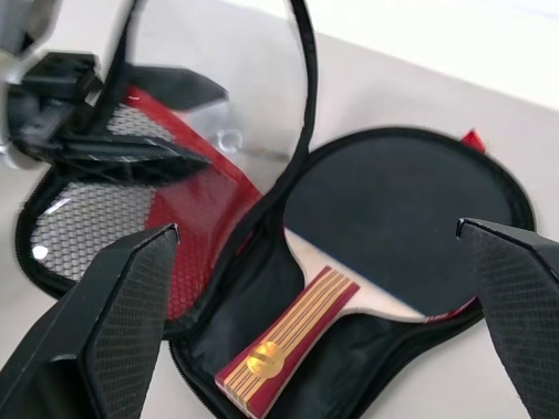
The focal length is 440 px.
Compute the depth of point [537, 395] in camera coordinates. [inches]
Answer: About 3 in.
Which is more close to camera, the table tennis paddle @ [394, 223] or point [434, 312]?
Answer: Should be point [434, 312].
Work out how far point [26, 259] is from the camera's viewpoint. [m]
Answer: The depth is 0.27 m.
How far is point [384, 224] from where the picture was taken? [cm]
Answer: Point [384, 224] sits about 32 cm away.
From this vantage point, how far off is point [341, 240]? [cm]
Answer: Estimated at 31 cm.
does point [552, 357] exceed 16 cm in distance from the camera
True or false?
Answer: False
